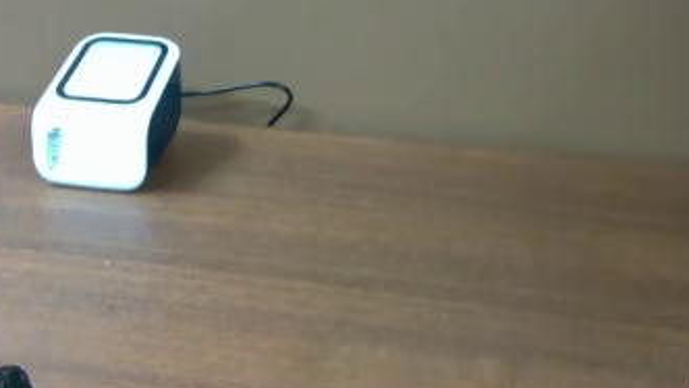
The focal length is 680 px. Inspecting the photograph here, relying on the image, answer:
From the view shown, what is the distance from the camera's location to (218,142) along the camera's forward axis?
23.58 inches

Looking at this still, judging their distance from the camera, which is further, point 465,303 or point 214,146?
point 214,146

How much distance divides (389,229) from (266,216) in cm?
8.9

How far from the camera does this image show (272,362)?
1.200ft

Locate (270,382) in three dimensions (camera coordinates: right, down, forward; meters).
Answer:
(-0.037, 0.096, 0.352)

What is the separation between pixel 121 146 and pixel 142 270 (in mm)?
112

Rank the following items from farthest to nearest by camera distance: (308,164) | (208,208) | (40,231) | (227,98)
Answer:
(227,98)
(308,164)
(208,208)
(40,231)

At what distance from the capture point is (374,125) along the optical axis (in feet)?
2.089

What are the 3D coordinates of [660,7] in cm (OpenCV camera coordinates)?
(26.8, -15.8, 55.3)

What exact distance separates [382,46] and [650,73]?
0.780ft

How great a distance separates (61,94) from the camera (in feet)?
1.670

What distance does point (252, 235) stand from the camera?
0.470 meters

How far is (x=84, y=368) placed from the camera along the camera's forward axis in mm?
355

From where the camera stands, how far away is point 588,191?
0.550m

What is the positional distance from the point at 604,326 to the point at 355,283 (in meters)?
0.152

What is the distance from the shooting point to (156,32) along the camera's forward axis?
24.30 inches

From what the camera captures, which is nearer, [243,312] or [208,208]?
[243,312]

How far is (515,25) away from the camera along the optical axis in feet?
1.888

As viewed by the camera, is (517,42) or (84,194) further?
(517,42)

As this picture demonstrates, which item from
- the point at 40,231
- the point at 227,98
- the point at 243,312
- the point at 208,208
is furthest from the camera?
the point at 227,98

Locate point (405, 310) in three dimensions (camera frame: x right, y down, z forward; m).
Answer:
(0.037, 0.069, 0.408)

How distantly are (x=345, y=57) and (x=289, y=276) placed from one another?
252 mm

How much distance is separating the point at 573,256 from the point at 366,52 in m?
0.259
